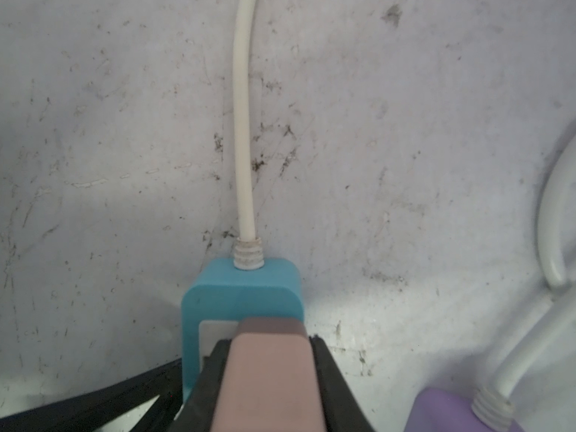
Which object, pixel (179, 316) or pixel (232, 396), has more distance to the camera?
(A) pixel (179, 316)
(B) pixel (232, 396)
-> A
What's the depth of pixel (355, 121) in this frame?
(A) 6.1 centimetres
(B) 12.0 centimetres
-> B
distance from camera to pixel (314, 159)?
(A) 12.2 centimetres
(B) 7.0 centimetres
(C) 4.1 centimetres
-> A
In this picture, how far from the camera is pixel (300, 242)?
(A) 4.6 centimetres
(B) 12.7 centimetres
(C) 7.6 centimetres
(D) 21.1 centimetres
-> B
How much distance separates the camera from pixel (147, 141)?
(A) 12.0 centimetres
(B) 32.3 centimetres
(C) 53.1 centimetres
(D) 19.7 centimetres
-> A
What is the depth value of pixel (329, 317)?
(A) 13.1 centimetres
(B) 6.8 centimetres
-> A
